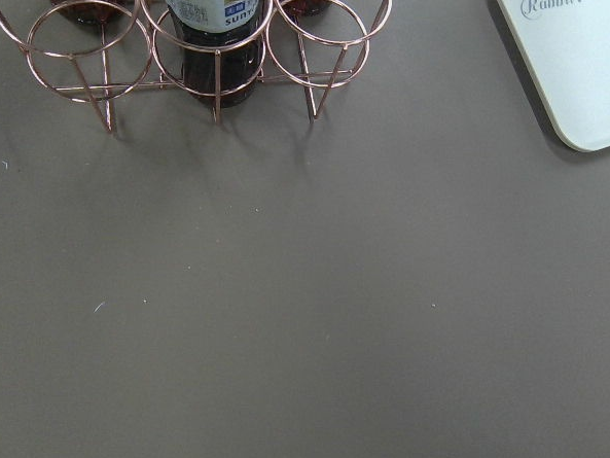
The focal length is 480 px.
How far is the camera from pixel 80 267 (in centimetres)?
37.9

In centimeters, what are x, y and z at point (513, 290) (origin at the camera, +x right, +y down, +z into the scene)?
(19.4, 5.7, 44.1)

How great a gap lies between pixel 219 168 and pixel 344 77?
0.493ft

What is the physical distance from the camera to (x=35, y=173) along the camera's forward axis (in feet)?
1.275

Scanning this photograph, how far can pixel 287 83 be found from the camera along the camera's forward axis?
17.58 inches

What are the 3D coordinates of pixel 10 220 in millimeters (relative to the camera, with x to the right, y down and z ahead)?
(-229, -6, 377)

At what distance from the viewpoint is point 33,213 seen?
0.381 m

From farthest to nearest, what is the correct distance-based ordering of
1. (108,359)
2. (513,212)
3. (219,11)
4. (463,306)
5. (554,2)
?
1. (554,2)
2. (513,212)
3. (463,306)
4. (108,359)
5. (219,11)

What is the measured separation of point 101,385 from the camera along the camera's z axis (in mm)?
362

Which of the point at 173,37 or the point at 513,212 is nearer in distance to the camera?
the point at 173,37

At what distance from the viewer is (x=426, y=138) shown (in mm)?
460

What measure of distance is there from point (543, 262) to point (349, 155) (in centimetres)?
21.3

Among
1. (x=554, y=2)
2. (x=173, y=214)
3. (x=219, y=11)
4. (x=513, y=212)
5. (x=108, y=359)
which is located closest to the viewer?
(x=219, y=11)

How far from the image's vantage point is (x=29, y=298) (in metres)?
0.367

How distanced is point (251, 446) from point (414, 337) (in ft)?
0.529

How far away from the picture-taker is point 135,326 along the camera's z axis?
37.6cm

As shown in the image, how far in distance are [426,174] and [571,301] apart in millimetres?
184

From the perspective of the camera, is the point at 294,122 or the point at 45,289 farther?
the point at 294,122

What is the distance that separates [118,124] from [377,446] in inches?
13.53

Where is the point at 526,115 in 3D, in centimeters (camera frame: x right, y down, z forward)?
(22.6, -11.6, 48.6)

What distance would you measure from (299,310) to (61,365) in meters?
0.186

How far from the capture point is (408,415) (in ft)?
1.305

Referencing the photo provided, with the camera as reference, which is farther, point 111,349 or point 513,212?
point 513,212
